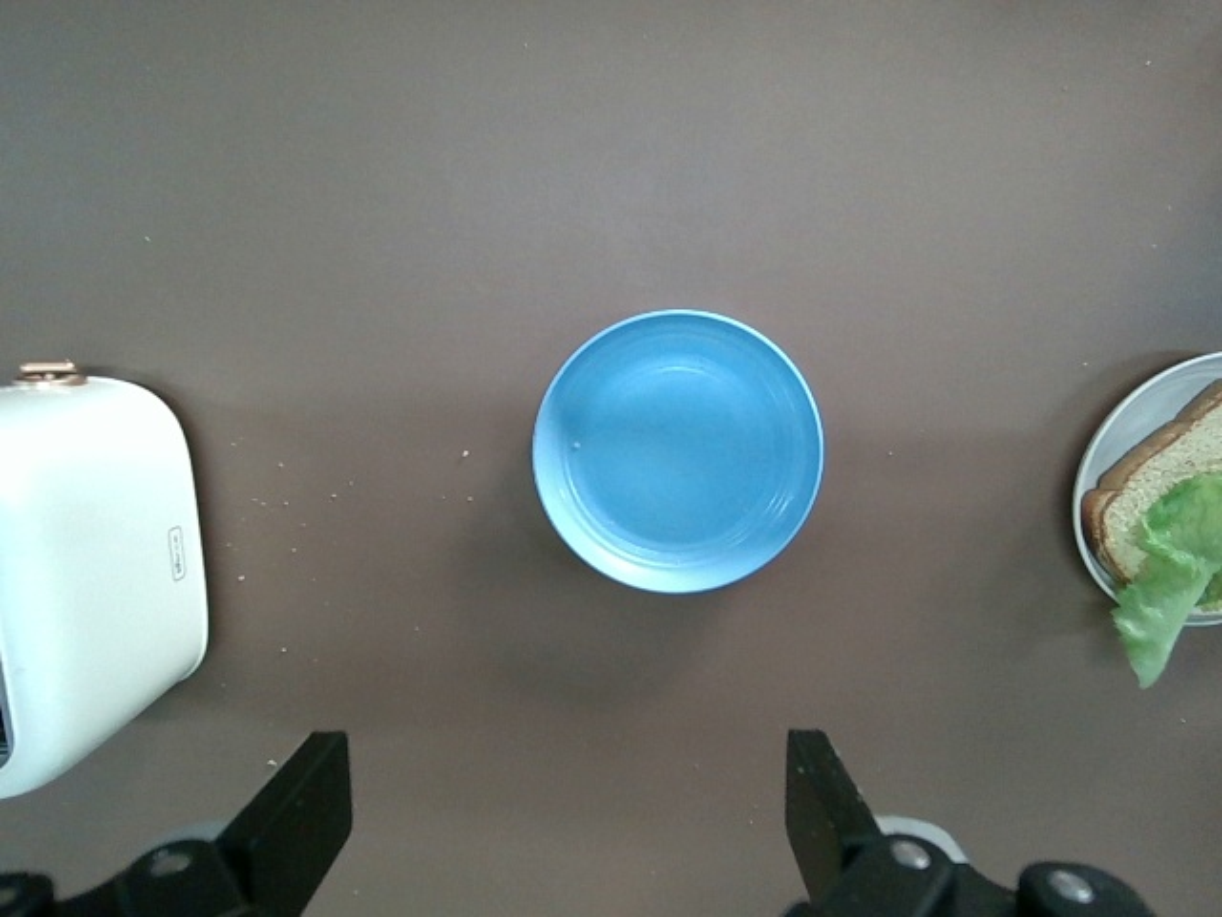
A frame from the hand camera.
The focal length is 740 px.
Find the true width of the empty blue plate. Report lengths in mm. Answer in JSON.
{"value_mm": 199}
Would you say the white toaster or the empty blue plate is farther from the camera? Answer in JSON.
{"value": "empty blue plate"}
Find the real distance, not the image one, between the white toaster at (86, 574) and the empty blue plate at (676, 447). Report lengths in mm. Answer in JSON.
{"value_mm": 370}
